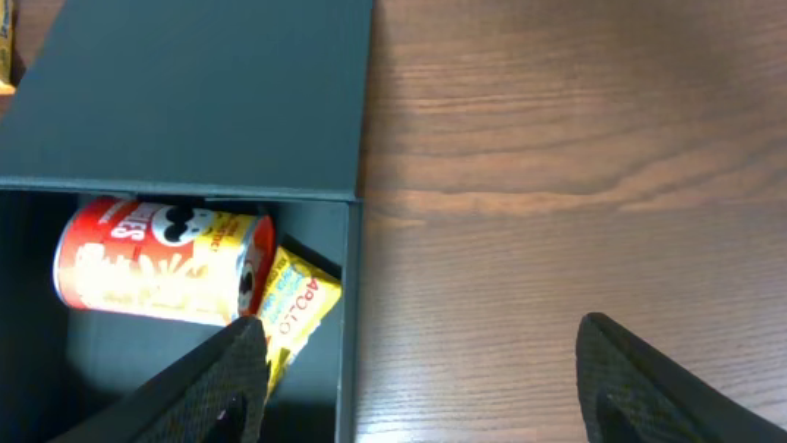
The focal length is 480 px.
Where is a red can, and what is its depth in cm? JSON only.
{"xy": [157, 260], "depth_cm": 25.8}
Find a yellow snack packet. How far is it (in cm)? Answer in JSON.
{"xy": [295, 311], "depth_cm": 30.5}
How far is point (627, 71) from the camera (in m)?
0.348
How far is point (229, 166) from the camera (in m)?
0.257
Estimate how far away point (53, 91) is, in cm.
27.5
